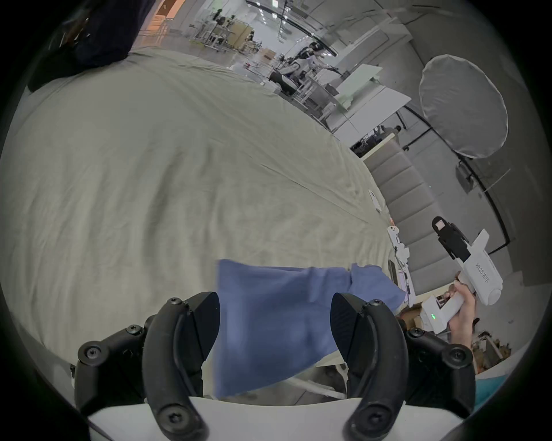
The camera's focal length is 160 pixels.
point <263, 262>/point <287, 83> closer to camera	Point <263, 262>.
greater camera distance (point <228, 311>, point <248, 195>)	Point <248, 195>.
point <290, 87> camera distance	289.5 cm.
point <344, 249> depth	38.0 cm.
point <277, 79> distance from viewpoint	272.6 cm.
